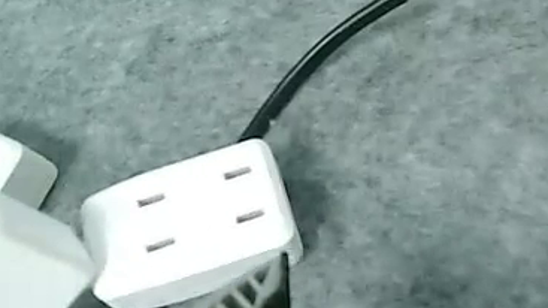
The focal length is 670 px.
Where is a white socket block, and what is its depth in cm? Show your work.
Position in the image: (175, 232)
Edges: (95, 258), (287, 197)
Size in pixels = √((287 - 95)² + (258 - 197)²) = 201 px
Real size ≈ 4.1 cm
Depth = focal length × real size / size in pixels = 670 × 4.1 / 201 = 13.7 cm
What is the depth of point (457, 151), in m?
0.161
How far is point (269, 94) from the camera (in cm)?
17.5
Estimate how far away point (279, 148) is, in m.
0.169
